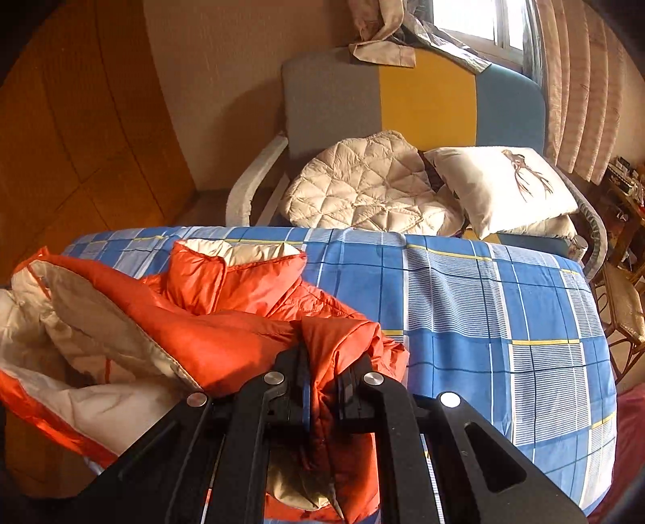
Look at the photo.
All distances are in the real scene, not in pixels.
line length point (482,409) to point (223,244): 46.9 cm
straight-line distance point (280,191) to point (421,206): 58.6 cm
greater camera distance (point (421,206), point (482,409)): point (421,206)
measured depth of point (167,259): 45.1 cm
